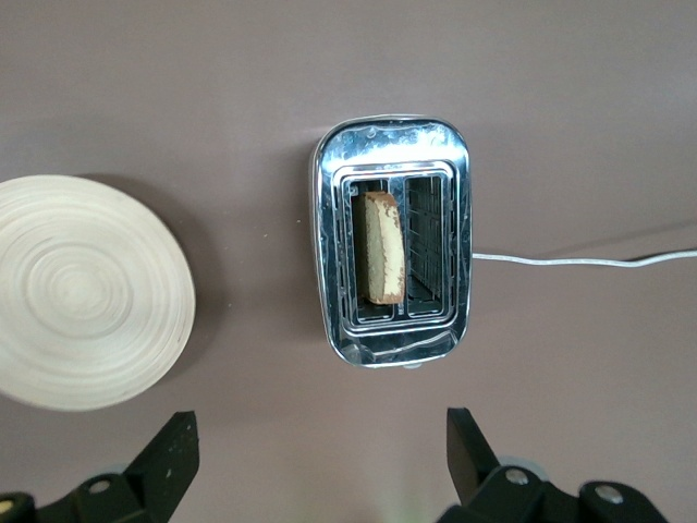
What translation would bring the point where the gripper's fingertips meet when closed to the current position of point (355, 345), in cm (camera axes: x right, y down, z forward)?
(1.5, 2.5, 26.7)

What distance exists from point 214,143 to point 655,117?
61.9 cm

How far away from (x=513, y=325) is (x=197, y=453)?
585mm

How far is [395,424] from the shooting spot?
2.177 ft

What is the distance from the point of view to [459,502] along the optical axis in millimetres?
714

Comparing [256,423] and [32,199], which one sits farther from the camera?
[256,423]

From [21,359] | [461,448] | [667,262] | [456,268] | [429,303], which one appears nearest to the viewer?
[461,448]

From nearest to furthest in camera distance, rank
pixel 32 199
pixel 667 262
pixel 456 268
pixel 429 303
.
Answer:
pixel 456 268 → pixel 429 303 → pixel 32 199 → pixel 667 262

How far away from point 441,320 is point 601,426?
1.599 feet

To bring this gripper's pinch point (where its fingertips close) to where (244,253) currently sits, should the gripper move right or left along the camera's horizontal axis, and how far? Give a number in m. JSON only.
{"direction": "left", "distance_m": 0.134}

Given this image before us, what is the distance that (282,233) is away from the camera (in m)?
0.572

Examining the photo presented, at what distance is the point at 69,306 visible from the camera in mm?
544

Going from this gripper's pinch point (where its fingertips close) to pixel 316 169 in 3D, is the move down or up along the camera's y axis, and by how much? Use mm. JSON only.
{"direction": "up", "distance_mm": 146}

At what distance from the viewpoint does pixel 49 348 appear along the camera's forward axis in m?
0.556

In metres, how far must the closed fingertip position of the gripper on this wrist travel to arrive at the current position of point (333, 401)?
0.500

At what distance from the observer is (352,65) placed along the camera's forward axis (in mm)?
534

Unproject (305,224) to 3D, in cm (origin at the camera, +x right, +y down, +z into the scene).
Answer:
(-6.2, -5.2, 57.3)

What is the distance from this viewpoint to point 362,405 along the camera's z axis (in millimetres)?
648

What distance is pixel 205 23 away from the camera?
0.503 metres

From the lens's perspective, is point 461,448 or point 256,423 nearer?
point 461,448

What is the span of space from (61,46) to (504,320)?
27.07 inches

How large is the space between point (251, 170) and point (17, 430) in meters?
0.495

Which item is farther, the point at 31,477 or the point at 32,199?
the point at 31,477

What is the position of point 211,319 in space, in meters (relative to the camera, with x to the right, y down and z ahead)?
(-0.195, 0.079, 0.588)

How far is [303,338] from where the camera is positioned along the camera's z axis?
0.611 m

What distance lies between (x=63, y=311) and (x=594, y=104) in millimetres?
774

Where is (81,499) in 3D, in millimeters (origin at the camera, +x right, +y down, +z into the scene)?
(-64, 56, 100)
